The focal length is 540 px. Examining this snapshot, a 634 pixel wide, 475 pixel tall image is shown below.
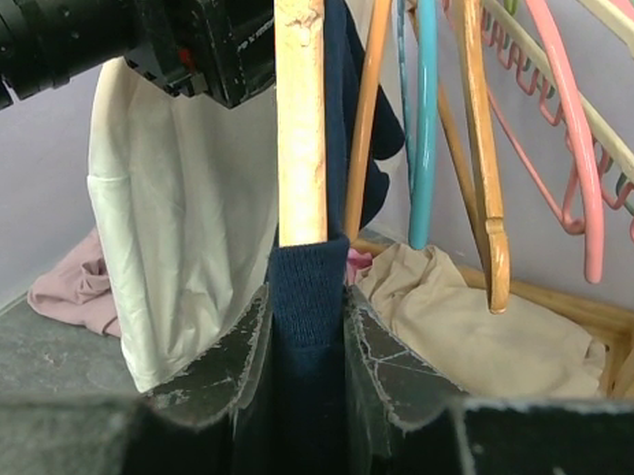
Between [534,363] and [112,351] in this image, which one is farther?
[112,351]

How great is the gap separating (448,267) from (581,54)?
311mm

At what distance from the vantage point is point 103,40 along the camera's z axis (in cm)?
21.5

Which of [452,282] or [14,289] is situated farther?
[14,289]

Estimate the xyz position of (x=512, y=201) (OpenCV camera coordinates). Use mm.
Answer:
(257, -47, 700)

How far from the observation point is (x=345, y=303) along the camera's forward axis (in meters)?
0.126

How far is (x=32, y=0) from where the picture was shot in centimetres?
19.4

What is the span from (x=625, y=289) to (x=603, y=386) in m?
0.128

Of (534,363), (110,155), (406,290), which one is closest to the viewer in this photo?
(110,155)

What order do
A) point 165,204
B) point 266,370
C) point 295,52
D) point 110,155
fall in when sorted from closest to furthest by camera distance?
point 266,370 < point 295,52 < point 110,155 < point 165,204

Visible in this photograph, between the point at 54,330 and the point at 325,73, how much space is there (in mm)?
764

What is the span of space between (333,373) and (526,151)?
626 mm

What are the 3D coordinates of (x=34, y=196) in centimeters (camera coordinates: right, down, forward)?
(-45.1, -6.6, 85.1)

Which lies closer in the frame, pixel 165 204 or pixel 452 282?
pixel 165 204

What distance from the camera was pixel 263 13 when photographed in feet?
0.777

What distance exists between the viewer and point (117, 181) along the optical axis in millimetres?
342

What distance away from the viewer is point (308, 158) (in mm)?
120

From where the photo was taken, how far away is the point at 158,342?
42.7cm

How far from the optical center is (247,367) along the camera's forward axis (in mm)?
91

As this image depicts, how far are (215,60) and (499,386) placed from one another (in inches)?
20.17

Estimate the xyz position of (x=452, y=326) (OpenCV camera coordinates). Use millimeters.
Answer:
(166, 109, 654)

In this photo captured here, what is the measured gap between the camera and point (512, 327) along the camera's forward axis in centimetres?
66.2

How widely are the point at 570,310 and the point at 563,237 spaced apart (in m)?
0.100
